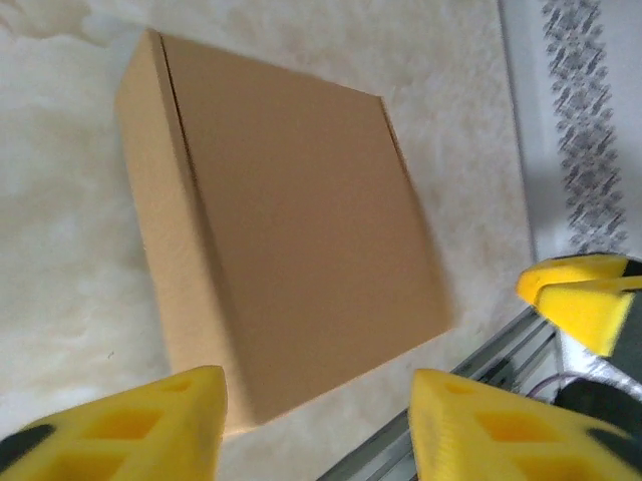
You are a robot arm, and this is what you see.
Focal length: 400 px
Tell me the distance between the camera and point <96, 64>. [mm] 182 mm
Tell me the distance between the camera and point <447, 152>. [mm] 422 mm
Tell me the distance between the camera and point <597, 74>. [mm] 565 mm
Tell me the distance between the camera and point <519, 293>. [mm] 244 mm
Tell me the distance between the camera and point <472, 373>. [mm] 419 mm
Tell me the distance between the camera and point <132, 146>. [mm] 174 mm
